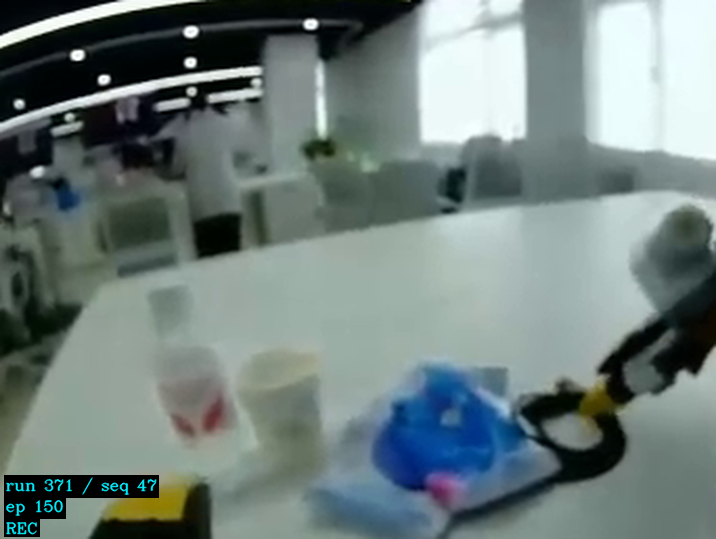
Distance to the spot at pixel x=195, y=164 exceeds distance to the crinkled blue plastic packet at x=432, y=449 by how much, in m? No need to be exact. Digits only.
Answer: 2.3
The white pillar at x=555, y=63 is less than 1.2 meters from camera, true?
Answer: no
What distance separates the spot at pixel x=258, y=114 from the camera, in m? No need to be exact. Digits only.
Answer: 5.8
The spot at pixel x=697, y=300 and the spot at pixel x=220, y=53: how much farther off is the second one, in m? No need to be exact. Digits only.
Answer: 5.7
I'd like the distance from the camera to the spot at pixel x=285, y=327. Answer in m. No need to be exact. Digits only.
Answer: 0.7
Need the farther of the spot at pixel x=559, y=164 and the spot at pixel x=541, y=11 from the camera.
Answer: spot at pixel x=541, y=11
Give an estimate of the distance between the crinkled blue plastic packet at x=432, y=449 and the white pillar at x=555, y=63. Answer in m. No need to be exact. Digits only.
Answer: 3.4
